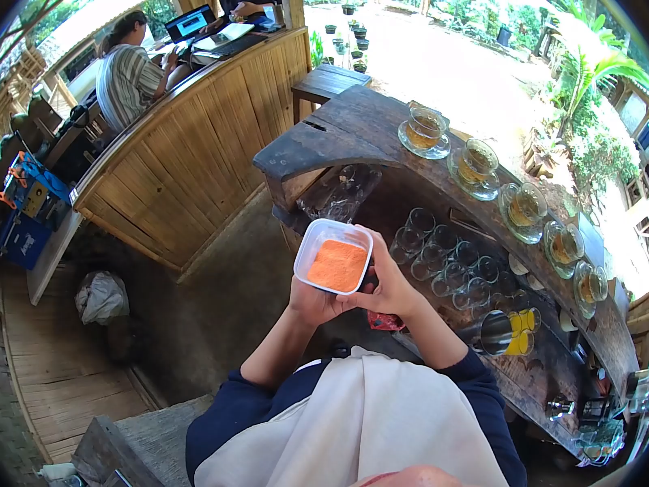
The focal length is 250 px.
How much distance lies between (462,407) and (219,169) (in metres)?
1.27

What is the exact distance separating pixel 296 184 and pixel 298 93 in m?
0.78

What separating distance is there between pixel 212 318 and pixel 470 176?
141.7cm

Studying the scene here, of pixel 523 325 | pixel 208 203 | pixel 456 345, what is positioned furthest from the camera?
pixel 208 203

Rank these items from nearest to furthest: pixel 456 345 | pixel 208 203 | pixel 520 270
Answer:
pixel 456 345 → pixel 520 270 → pixel 208 203

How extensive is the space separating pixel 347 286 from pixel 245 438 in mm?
232

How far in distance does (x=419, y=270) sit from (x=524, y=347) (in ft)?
1.09

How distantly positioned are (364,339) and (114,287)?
5.270ft

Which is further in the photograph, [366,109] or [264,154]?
[366,109]

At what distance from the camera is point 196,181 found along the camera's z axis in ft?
3.42

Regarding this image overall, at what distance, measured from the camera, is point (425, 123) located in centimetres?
46.2

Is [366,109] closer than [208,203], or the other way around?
[366,109]

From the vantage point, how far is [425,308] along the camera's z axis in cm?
33.6

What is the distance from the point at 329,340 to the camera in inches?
50.43

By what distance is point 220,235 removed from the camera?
1.44 meters

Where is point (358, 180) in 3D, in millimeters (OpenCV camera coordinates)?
(80, -147, 565)

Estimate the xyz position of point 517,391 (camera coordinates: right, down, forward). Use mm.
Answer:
(502, 368, 403)

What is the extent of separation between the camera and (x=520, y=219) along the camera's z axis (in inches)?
15.25

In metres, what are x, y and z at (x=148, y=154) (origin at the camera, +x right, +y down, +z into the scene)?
(-0.667, -0.351, 0.731)

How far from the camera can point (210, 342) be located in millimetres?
1257

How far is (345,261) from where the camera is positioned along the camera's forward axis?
1.190ft

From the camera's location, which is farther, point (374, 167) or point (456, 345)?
point (374, 167)

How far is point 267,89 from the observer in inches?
41.62
